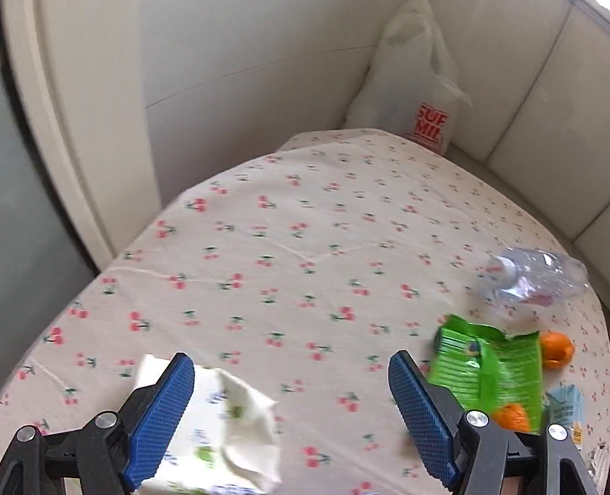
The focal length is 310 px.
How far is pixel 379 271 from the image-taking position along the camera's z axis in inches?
10.16

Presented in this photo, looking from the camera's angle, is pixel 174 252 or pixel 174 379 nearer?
pixel 174 379

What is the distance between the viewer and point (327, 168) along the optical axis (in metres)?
0.333

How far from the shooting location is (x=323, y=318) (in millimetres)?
222

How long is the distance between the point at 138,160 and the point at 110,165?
2.7 centimetres

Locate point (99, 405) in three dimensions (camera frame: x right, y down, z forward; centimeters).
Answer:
(-13.2, 9.8, 14.6)

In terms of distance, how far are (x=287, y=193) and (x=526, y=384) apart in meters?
0.289

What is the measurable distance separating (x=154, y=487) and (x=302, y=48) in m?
0.590

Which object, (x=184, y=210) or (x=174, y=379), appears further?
(x=184, y=210)

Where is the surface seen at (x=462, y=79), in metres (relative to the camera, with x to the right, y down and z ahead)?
(0.437, -0.476, 0.685)

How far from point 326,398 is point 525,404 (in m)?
0.184

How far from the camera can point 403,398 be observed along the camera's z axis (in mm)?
92

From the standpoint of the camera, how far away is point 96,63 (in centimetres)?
12.3

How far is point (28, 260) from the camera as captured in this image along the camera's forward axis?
17.0cm

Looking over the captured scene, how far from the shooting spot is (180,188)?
42.6 cm

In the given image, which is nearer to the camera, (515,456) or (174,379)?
(515,456)

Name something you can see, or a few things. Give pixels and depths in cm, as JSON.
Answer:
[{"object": "cherry-print tablecloth", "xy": [298, 248], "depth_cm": 25.6}, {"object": "crumpled white tissue pack", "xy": [218, 443], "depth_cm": 13.6}]

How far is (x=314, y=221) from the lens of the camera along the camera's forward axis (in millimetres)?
279
